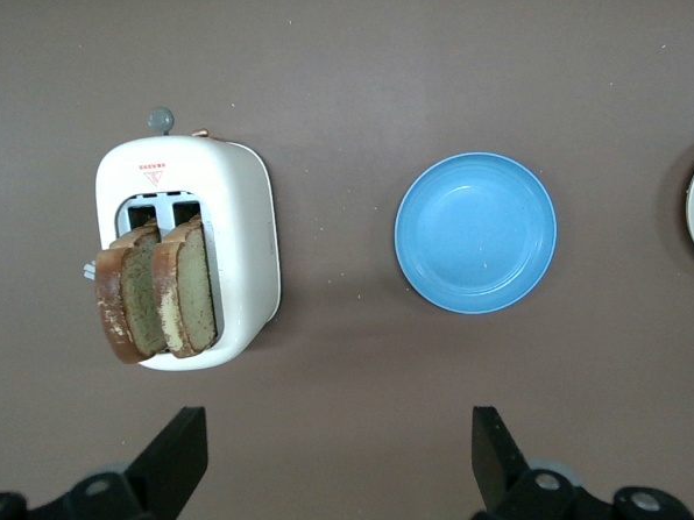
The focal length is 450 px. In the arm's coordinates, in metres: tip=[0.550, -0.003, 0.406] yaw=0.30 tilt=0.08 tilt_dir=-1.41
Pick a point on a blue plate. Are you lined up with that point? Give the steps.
Blue plate: at (475, 229)
Going straight down, the gripper lands at: (364, 240)
Error right in the image ≈ 0.138 m
Error up in the image ≈ 0.012 m
Image right, in the arm's axes = (cos(yaw), sin(yaw)) = (cos(0.30), sin(0.30)) = (0.955, 0.296)
Image up, in the arm's axes = (-sin(yaw), cos(yaw)) = (-0.296, 0.955)
Move = error right × image right + error up × image up = 0.138 × (0.955, 0.296) + 0.012 × (-0.296, 0.955) = (0.128, 0.052) m
New position = tip + move = (0.550, -0.003) + (0.128, 0.052) = (0.678, 0.049) m
Length of the move = √(0.128² + 0.052²) = 0.138 m
Lined up (within 0.02 m)? 0.138 ≥ 0.02, so no
